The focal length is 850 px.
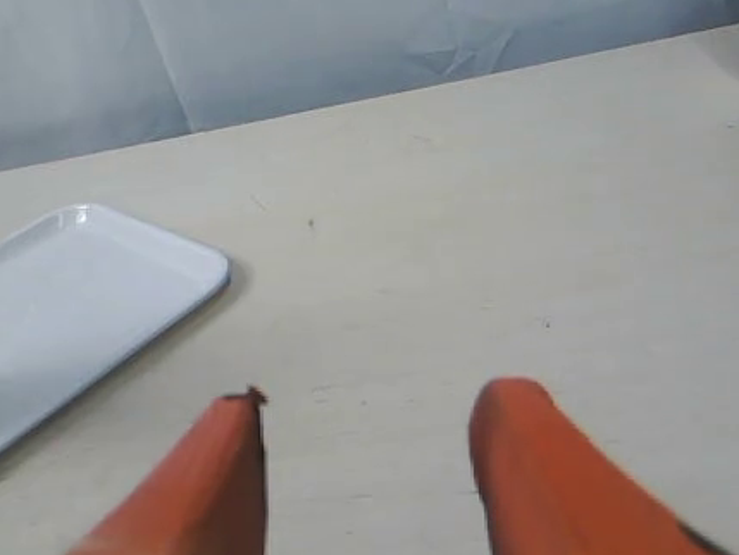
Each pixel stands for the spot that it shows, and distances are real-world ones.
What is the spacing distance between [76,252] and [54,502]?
217mm

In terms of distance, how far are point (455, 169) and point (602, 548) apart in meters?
0.49

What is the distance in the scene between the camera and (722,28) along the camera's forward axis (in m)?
0.65

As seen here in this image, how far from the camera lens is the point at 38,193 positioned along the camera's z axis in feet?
2.14

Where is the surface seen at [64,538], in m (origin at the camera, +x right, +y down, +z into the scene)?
(-0.130, 0.111, 0.374)

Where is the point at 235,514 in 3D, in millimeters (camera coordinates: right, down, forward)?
(-15, 27, 100)

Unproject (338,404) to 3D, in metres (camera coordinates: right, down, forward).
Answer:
(-0.015, 0.059, 0.404)

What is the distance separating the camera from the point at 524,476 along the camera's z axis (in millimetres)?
98

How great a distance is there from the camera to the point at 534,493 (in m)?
0.09

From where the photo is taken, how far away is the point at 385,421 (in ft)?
1.28

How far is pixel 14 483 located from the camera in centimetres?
40.6

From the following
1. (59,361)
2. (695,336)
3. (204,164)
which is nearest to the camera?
(695,336)

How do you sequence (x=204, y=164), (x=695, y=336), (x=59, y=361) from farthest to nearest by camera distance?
(x=204, y=164) → (x=59, y=361) → (x=695, y=336)

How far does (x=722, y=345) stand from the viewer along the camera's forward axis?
386mm

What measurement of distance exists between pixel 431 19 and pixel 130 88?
267 millimetres

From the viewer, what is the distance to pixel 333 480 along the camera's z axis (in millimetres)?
369

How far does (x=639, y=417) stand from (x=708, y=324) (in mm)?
68

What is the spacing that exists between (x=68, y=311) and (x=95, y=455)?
0.13 metres

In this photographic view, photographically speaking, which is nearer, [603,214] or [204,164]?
[603,214]

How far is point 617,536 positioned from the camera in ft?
0.26

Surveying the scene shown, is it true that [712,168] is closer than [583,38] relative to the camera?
Yes

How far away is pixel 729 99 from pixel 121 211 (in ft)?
1.39

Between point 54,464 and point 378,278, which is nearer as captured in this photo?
point 54,464
